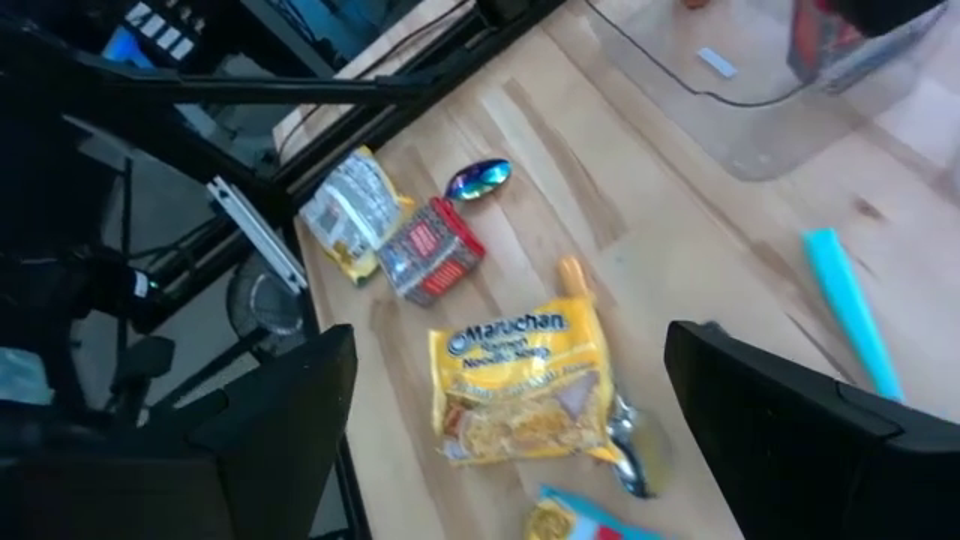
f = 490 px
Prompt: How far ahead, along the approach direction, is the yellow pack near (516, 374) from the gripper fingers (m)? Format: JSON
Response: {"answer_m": 0.213}

